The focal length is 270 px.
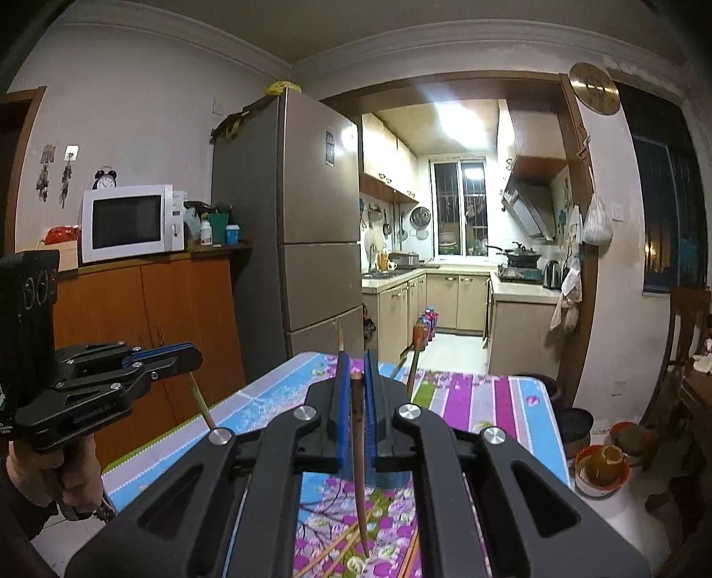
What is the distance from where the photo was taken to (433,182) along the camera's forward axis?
3.38 m

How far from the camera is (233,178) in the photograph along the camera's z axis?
1138mm

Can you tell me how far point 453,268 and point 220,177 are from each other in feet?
8.68

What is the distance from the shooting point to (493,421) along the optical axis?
481 millimetres

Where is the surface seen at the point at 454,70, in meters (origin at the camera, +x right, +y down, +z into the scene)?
(0.561, -1.301, 1.109)

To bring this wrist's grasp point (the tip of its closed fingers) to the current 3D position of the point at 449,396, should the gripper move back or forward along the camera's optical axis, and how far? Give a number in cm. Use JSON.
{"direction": "forward", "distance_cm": 47.4}

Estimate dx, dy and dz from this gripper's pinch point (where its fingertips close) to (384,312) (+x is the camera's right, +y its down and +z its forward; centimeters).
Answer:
(19.8, 10.0, 190.4)

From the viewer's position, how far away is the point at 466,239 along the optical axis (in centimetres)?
341.7

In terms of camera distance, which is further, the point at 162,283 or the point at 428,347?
the point at 428,347

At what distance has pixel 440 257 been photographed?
356.8 cm

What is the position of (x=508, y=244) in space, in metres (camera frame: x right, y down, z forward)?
(1.886, -0.622, 3.008)

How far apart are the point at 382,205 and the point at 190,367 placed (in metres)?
3.33

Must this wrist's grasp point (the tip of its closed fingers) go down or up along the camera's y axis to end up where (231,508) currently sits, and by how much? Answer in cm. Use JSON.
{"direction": "down", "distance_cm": 2.0}

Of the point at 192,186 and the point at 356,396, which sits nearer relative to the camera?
the point at 356,396

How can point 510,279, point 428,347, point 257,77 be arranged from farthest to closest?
point 428,347
point 510,279
point 257,77

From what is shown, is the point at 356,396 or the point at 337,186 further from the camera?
the point at 337,186

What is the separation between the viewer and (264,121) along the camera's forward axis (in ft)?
3.19

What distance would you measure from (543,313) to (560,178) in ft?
3.33

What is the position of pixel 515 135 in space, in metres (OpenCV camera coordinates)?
(0.983, -0.990, 1.280)

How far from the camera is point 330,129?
3.736ft

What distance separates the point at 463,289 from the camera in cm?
297.7

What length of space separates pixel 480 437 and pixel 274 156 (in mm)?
1145

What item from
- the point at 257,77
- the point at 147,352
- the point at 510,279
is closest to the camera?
the point at 147,352

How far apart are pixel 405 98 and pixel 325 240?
1137mm

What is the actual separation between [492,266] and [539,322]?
1693 millimetres

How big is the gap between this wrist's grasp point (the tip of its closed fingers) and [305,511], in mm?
339

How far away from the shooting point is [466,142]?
2.69 meters
